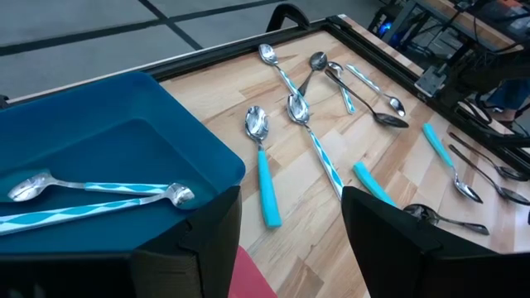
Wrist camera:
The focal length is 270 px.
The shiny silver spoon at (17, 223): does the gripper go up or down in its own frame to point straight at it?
down
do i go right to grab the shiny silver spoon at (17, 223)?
nope
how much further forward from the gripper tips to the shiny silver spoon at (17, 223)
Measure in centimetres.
10.1
